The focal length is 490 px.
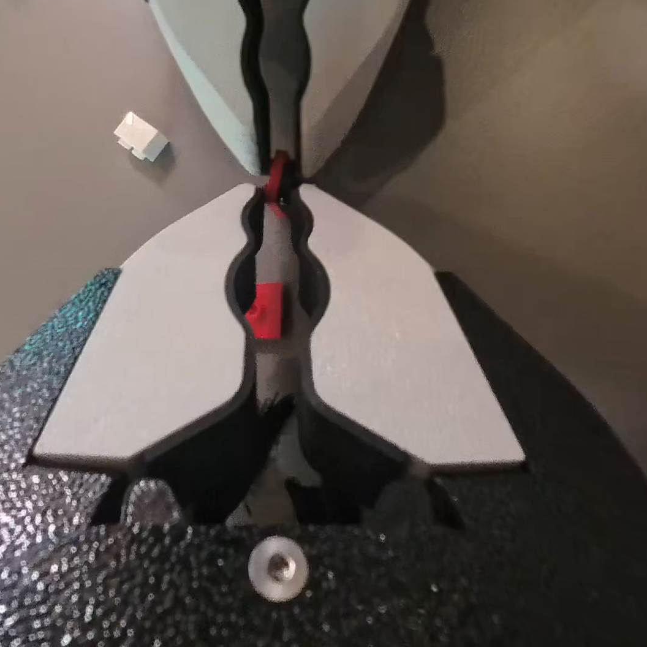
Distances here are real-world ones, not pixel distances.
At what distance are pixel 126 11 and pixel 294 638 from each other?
0.707 feet

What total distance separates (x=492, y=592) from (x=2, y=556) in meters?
0.051

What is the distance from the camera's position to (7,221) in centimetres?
17.6

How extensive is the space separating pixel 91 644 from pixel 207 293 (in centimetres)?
5.2

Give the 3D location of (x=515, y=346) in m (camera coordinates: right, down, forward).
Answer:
(0.030, 0.002, 0.085)

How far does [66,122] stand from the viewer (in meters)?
0.176

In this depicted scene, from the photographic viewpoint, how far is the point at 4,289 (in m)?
0.172

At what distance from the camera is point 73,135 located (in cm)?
17.4

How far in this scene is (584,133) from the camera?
0.442 feet

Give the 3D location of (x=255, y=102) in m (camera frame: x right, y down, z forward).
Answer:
(-0.018, -0.059, 0.120)

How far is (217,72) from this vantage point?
116 mm

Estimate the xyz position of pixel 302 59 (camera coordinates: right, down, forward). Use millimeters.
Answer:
(-8, -92, 156)

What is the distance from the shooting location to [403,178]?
5.68 inches

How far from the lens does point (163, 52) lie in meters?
0.170

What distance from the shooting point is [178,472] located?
71 millimetres
